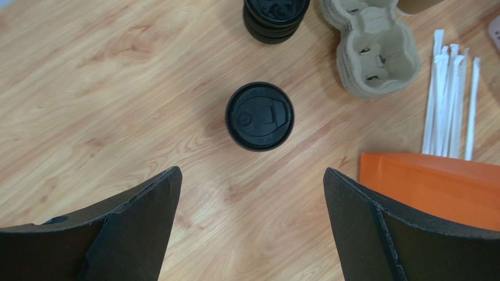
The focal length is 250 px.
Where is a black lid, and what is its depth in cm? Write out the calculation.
Position in the image: (259, 110)
Edges: (225, 116), (293, 116)
Size in pixels = 293 - 225 = 68 px
Actual size ≈ 8.3 cm
Depth = focal length * actual size / size in pixels = 250 * 8.3 / 68 = 30.5 cm
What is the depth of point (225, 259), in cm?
41.4
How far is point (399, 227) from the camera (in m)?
0.073
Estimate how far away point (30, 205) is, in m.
0.383
